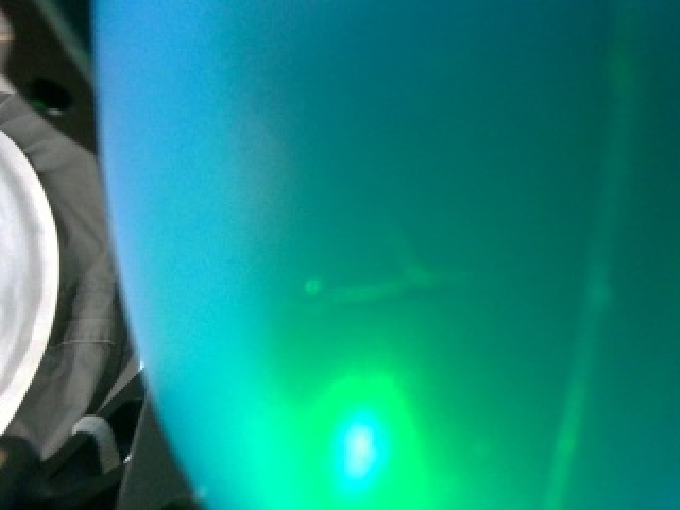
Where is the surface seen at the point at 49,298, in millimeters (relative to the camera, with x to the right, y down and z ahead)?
(-187, 28, 313)

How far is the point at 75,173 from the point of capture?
359mm

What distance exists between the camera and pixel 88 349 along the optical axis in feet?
1.05

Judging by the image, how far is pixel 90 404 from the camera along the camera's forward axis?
0.31 m

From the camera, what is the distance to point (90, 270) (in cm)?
34.0

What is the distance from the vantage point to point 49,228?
328 millimetres

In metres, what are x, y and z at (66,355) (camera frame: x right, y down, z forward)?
(-0.177, 0.066, 0.314)

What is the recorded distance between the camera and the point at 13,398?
0.28 m

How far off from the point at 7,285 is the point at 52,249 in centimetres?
4.2

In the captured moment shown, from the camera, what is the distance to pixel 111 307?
13.16 inches

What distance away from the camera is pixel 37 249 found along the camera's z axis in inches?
12.56

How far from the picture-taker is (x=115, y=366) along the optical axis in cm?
32.6

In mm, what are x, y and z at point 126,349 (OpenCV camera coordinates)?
(-148, 66, 334)
